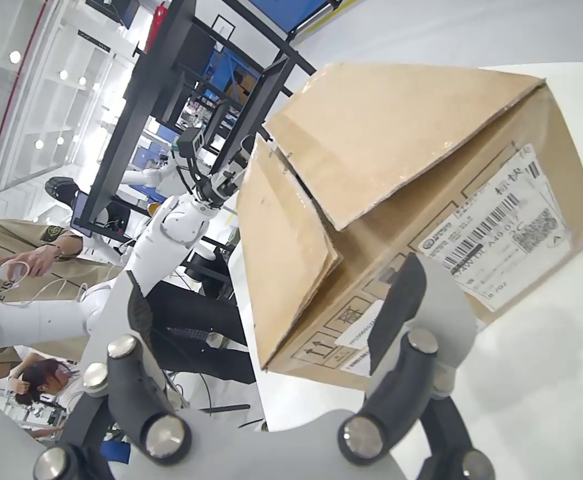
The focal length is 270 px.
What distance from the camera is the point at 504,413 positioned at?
0.205 meters

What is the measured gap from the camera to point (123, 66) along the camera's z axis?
4.503 meters

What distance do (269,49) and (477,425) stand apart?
413.0 cm

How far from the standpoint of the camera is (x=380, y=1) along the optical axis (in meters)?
2.217

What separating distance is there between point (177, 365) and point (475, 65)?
1815mm

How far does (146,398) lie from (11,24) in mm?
6018

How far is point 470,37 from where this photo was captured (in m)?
1.273

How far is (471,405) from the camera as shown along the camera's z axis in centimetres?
22.5

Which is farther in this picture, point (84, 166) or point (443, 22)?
point (84, 166)

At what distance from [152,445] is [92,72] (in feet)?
20.954

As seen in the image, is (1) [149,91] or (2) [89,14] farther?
(2) [89,14]

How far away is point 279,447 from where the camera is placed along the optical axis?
0.058 m

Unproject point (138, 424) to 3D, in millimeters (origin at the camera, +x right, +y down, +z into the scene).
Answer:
(-35, 43, 58)

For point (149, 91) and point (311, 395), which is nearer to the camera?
point (311, 395)

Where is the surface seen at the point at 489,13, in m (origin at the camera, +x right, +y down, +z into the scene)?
(0.946, -1.076, 1.230)

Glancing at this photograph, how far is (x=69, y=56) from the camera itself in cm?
424.8

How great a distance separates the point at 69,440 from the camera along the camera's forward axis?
0.065 m
